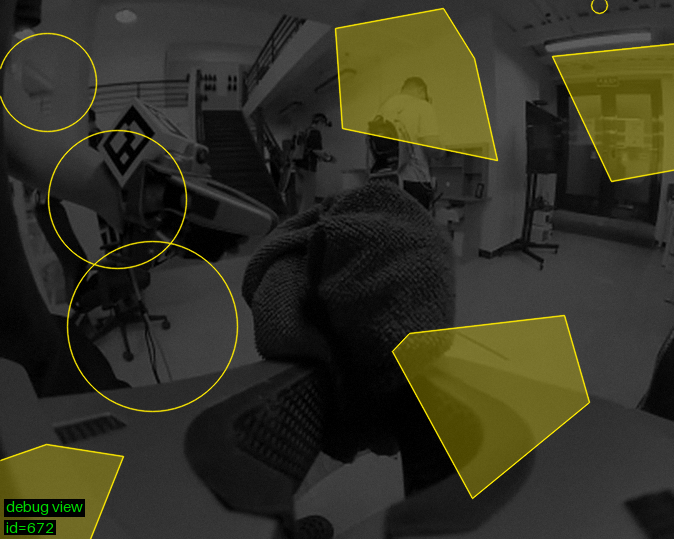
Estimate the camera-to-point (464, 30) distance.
Around 1.93 meters
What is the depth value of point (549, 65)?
Around 2.50 meters
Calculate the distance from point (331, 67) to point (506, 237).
Around 3.96 meters
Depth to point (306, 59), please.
Around 2.77 meters
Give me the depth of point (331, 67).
Around 3.54 meters
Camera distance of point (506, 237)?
Around 2.79 meters
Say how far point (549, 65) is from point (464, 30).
Around 2.22 meters
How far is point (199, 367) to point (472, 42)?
Around 3.96 meters
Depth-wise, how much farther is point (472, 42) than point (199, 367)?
Around 0.48 meters
